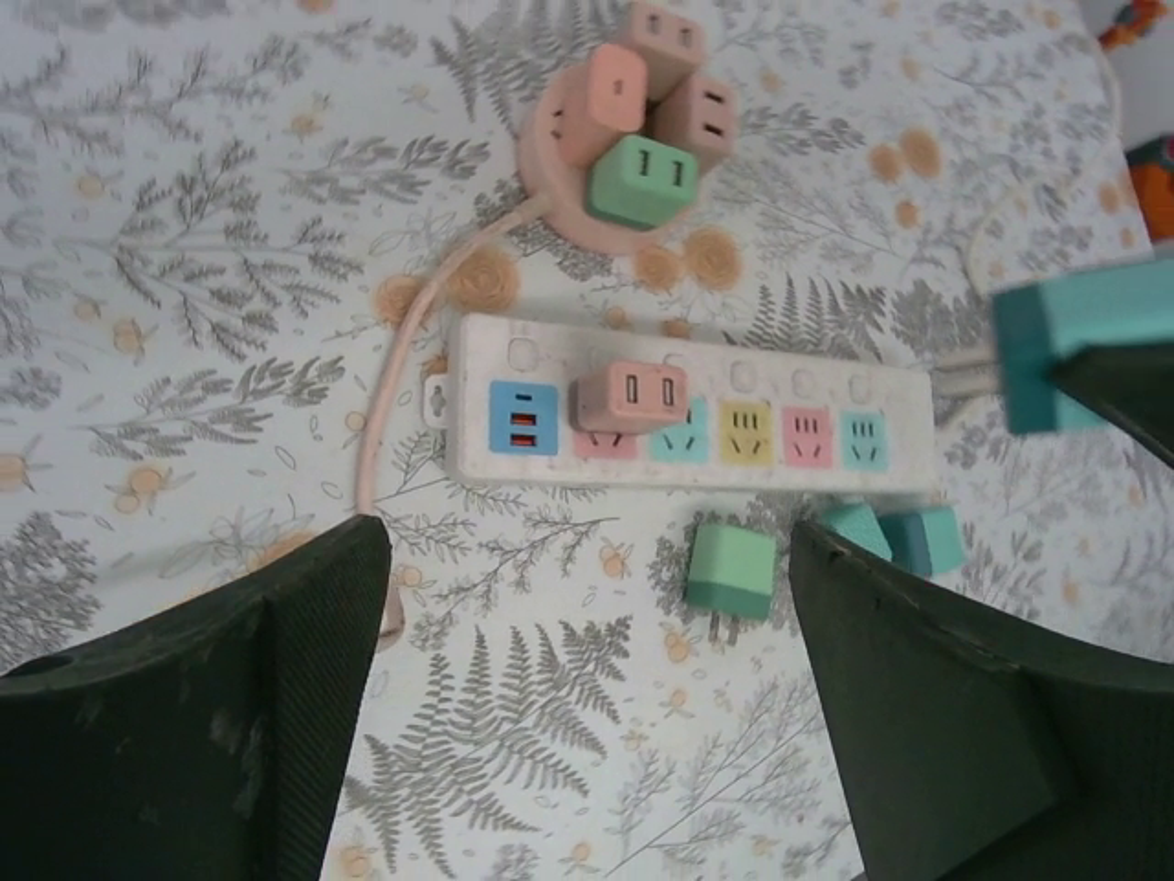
Judging by the image, how wide do you think the teal cube at pixel (642,182) is?
Answer: Approx. 0.054m.
How wide does the hand have to open to take the white power strip at pixel (780,421)?
Answer: Approx. 0.077m.
What size is the dusty-pink cube at pixel (633,395) along its longest edge?
Answer: Approx. 0.052m.
Say which is nearer to the lens: the teal cube at pixel (642,182) or the white power strip at pixel (780,421).
Answer: The teal cube.
